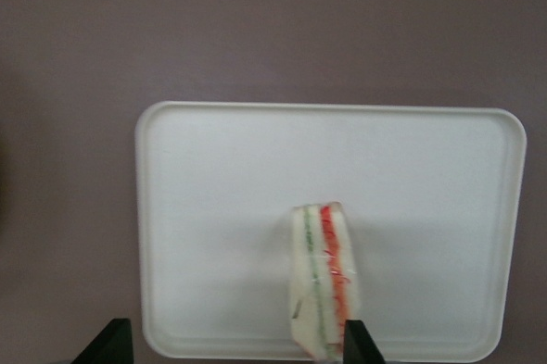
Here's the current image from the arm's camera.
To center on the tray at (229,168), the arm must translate left.
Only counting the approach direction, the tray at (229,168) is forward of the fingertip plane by 21 centimeters.
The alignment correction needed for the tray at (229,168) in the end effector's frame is 2 centimeters left and 6 centimeters up.
